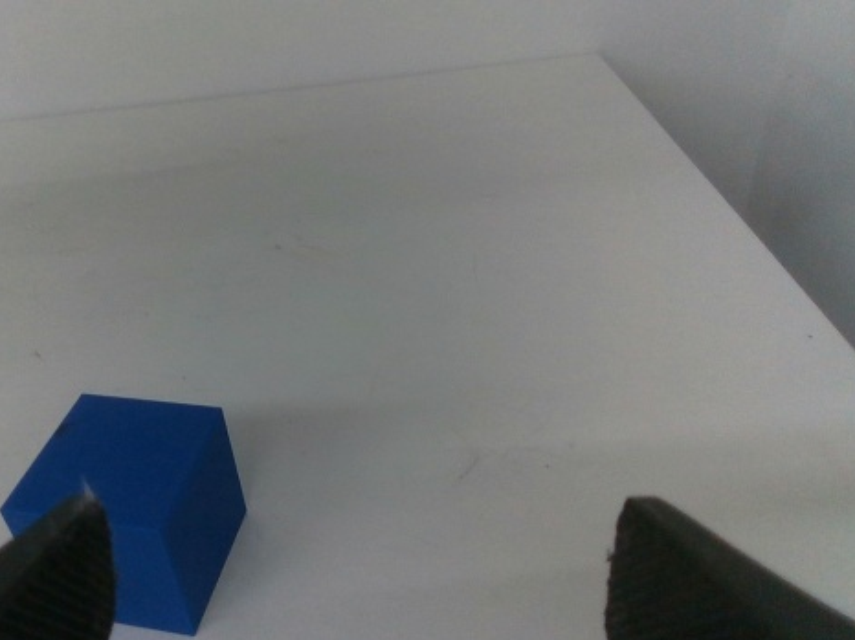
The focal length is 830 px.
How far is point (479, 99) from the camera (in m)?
0.546
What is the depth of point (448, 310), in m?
0.365
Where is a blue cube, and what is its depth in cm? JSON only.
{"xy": [129, 505], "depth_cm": 22.7}
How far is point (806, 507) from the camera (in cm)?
26.1
